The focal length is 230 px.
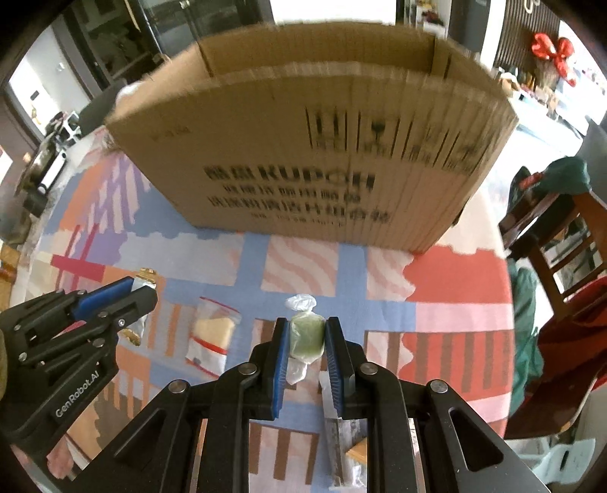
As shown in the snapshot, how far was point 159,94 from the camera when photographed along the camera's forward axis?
0.12m

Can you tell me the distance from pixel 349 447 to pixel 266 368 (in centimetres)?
11.2

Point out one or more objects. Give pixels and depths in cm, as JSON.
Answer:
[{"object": "yellow cake", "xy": [213, 338], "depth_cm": 17.1}, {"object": "green wrapped candy", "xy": [306, 338], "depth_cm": 11.1}]

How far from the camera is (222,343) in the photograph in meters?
0.17

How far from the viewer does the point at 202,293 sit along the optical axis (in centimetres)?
19.8

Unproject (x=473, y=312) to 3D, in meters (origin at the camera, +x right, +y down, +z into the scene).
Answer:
(0.145, 0.044, 0.162)

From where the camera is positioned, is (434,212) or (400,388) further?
(434,212)

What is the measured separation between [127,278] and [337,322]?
150 mm

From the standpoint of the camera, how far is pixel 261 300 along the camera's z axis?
0.19 metres

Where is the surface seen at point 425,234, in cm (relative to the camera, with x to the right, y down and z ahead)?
(8.6, -2.0, 15.4)

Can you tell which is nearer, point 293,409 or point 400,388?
point 400,388

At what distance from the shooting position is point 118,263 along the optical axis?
22.4cm

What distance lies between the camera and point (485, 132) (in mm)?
64

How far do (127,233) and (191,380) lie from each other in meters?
0.21

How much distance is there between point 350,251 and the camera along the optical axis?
0.20 metres

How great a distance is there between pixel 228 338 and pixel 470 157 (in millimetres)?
198

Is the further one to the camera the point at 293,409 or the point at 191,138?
the point at 293,409

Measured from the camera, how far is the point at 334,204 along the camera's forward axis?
14.4cm
